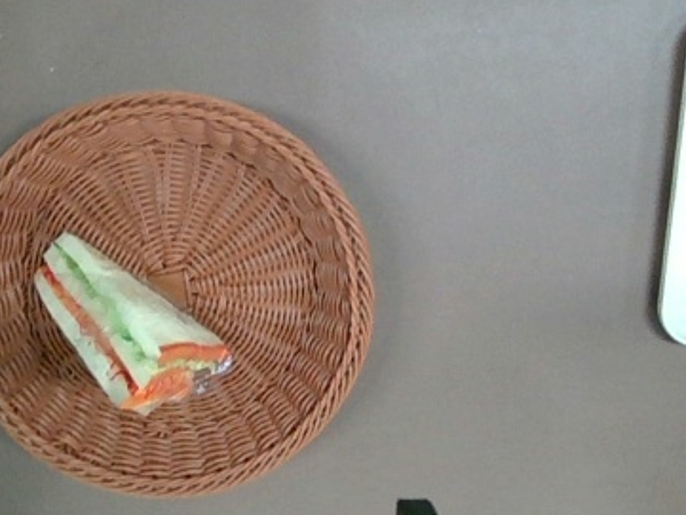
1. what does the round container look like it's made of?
it looks like it's made of woven wicker.
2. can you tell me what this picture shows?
a sandwich sits in a round brown woven basket on a plain grey surface, with the edge of a white object at the right and a small dark thing at the bottom.
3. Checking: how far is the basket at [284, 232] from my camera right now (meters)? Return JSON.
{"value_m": 0.553}
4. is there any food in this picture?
yes, there's a wrapped sandwich.
